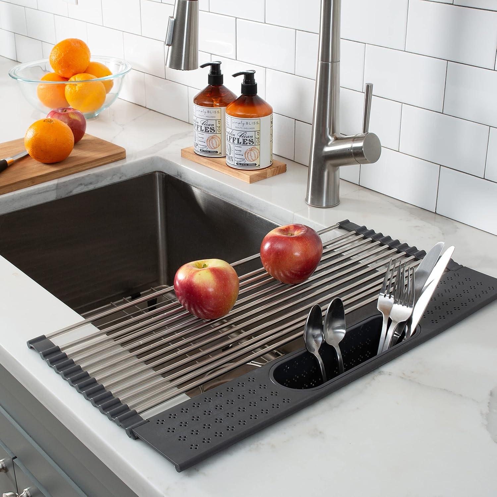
<question>How much is the distance from the second amber soap dispenser bottle at pixel (x=249, y=128) to the metal spoon at pixel (x=314, y=336)? Give it in m. Just the number.</question>
<answer>0.52</answer>
<question>Width across the second amber soap dispenser bottle at pixel (x=249, y=128), please. Give it in m. Just the number.</question>
<answer>0.07</answer>
<question>Does the second metal fork at pixel (x=400, y=303) fit in 0.056 m of space side to side?</question>
<answer>Yes.</answer>
<question>Work out how long the second amber soap dispenser bottle at pixel (x=249, y=128) is. Give it in m. Just the number.</question>
<answer>0.16</answer>
